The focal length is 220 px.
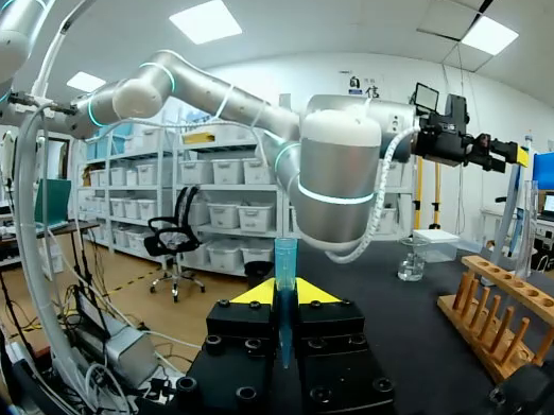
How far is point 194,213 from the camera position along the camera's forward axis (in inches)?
84.28

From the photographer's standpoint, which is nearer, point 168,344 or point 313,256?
point 313,256

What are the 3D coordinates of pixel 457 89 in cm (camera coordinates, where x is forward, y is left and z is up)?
(185.2, -229.8, 148.7)

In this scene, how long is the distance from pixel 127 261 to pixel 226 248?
148.8cm

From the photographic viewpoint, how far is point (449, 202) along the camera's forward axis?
199.7 centimetres

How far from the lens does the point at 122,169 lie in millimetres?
2444

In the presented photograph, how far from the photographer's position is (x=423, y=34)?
4.750ft

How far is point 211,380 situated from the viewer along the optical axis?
0.053 metres

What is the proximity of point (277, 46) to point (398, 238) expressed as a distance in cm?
247.9

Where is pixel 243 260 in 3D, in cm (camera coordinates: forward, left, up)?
(213.6, 32.8, -51.8)

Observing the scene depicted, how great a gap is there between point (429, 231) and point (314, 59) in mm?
2526

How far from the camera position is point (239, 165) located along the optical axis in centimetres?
204.3

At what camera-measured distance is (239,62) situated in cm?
247.8

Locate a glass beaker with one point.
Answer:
[413,260]

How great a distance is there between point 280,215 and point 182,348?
134.3 centimetres

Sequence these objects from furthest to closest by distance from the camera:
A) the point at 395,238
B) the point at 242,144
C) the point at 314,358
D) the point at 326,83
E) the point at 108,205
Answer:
1. the point at 108,205
2. the point at 326,83
3. the point at 242,144
4. the point at 395,238
5. the point at 314,358

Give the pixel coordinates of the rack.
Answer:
(495, 307)

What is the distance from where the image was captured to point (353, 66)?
85.21 inches

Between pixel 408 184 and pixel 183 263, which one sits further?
pixel 183 263
